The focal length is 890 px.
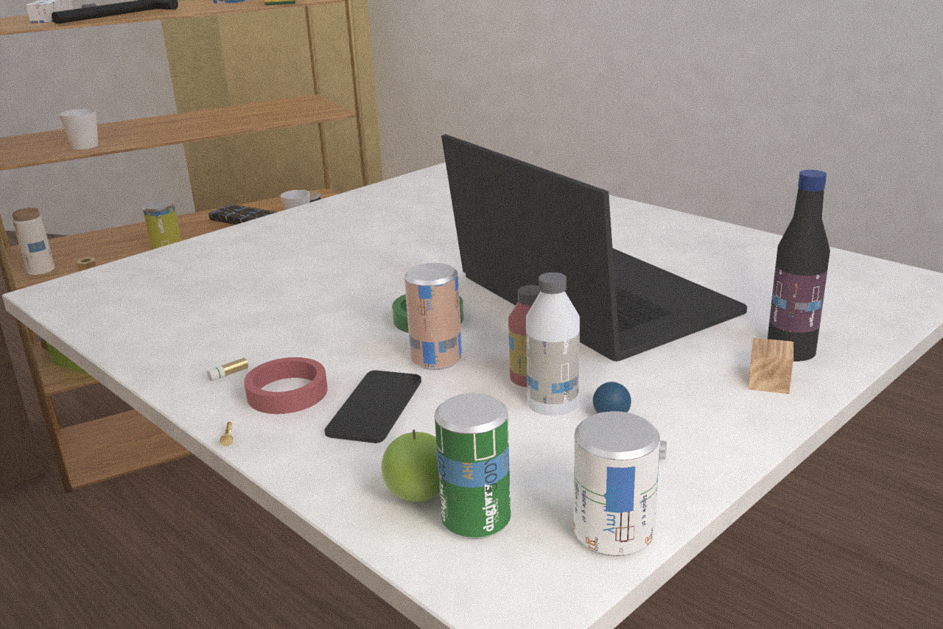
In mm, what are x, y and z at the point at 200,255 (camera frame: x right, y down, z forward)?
(-464, -102, 1529)

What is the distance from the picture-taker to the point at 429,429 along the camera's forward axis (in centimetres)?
99.7

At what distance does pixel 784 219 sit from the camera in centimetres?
303.8

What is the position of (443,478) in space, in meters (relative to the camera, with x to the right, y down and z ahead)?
(-0.025, 0.148, 0.808)

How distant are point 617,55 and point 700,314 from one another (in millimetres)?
1972

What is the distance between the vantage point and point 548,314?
0.97 metres

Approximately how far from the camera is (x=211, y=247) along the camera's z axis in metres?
1.56

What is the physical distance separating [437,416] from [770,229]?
2.54 meters

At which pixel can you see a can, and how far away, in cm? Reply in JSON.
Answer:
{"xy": [615, 482], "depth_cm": 75.8}

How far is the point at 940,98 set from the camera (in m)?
2.74

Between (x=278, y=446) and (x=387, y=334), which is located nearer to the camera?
(x=278, y=446)

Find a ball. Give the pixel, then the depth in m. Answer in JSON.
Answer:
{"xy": [611, 398], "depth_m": 0.975}

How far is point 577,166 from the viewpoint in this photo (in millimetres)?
3174

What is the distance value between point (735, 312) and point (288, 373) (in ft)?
1.98

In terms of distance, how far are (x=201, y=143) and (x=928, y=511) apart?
7.872 feet

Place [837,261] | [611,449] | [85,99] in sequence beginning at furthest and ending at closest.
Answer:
[85,99]
[837,261]
[611,449]

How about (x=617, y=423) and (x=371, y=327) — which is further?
(x=371, y=327)

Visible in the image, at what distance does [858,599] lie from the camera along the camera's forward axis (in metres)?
1.79

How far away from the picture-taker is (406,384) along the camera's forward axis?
107.7cm
